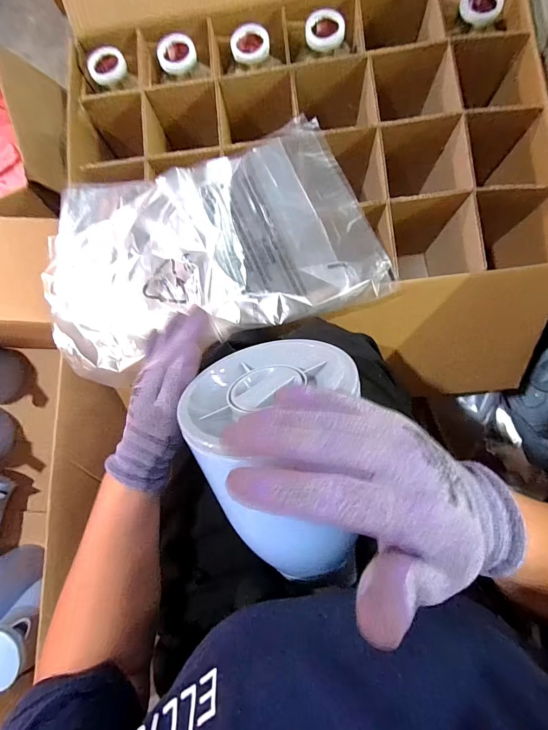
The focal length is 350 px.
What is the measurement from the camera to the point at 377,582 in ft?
0.460

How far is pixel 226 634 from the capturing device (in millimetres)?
239

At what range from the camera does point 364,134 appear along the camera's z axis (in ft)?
1.666

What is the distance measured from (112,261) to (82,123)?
277 millimetres

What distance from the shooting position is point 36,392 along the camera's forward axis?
86.5 cm

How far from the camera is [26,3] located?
4.375 ft

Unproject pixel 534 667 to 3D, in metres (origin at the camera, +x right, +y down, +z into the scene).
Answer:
(0.146, 0.169, 0.194)

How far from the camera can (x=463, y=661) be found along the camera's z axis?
0.628ft

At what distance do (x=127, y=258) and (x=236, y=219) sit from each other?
16.5 centimetres

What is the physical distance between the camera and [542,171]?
0.486 m

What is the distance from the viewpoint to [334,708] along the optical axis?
0.594 feet

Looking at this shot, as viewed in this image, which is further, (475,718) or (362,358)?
(362,358)

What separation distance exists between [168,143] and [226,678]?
2.417 ft

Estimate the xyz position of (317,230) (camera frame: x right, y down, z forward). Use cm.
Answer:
(6.1, -18.8, 48.4)

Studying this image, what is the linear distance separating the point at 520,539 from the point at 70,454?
0.599 m

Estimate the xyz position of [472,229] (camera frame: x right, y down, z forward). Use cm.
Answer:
(27.2, -18.6, 47.3)

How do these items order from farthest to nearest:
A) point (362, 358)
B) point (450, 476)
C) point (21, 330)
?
point (21, 330)
point (362, 358)
point (450, 476)

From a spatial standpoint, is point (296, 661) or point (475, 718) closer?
point (475, 718)

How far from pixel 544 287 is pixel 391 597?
19.41 inches

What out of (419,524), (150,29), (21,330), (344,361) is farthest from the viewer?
(21,330)

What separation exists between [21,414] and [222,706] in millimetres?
887

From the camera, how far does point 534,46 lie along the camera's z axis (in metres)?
0.485
